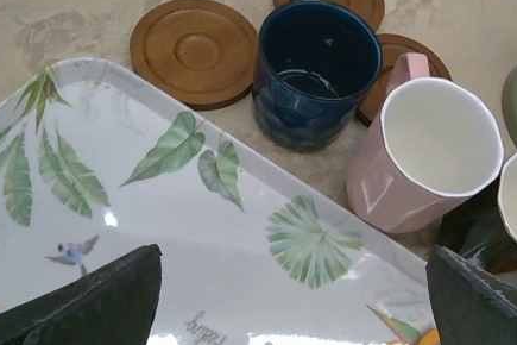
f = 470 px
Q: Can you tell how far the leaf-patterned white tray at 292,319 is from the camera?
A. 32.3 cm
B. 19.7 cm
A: A
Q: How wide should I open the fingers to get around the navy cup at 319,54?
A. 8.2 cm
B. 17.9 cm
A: A
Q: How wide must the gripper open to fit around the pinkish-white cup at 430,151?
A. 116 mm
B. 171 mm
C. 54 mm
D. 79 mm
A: D
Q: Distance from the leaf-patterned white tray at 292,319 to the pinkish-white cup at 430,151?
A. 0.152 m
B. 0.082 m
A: A
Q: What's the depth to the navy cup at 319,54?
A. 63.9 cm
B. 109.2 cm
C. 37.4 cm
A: C
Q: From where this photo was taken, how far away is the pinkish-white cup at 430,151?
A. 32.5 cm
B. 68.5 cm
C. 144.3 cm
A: A
